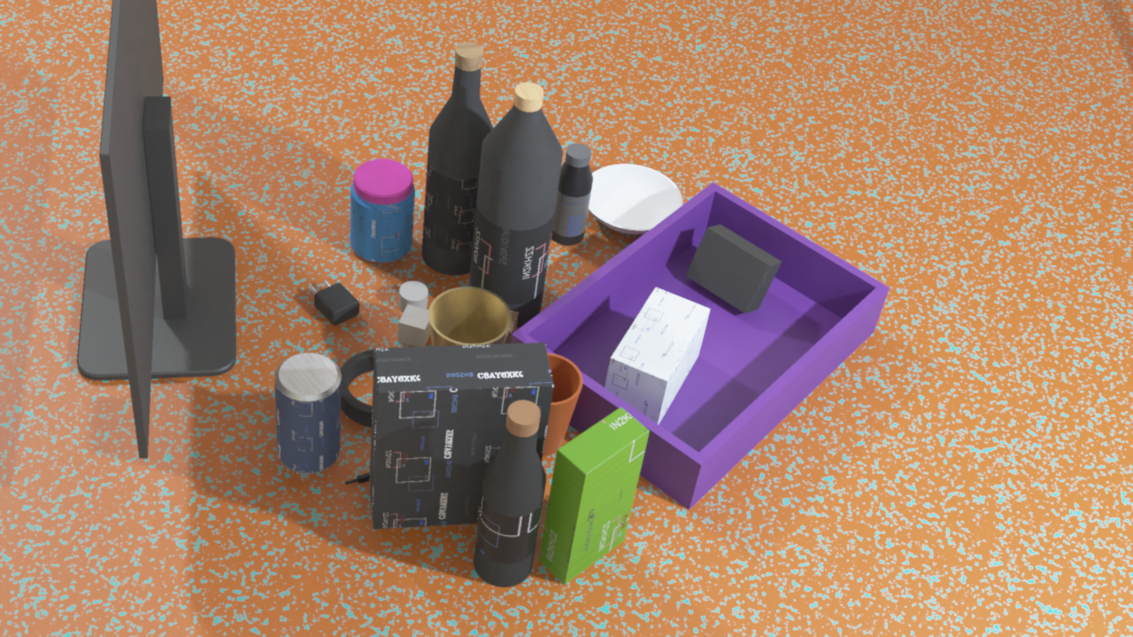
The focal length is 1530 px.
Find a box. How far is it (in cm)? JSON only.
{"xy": [592, 495], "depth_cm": 145.0}
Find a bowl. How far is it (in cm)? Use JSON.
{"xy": [632, 197], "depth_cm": 196.7}
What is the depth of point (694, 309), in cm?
172.1
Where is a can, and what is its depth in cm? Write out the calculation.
Position in the image: (308, 412)
Opposite edges: (276, 413), (340, 413)
Size in pixels = 340 − 276 = 64 px
Real size ≈ 6.3 cm
Distance = focal length × real size / size in pixels = 1530 × 6.3 / 64 = 150.6 cm
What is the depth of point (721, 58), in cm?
221.7
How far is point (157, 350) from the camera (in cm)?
168.1
